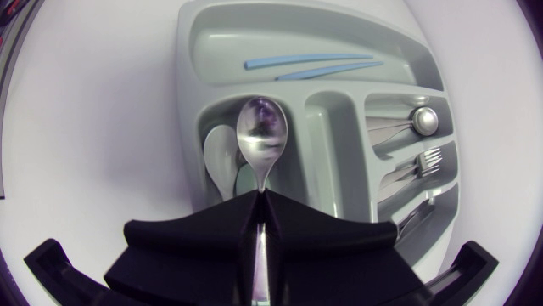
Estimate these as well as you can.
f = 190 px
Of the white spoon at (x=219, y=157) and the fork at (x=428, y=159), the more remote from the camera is the fork.
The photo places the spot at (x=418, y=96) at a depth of 161 mm.
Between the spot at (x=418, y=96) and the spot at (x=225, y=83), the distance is 205 mm.
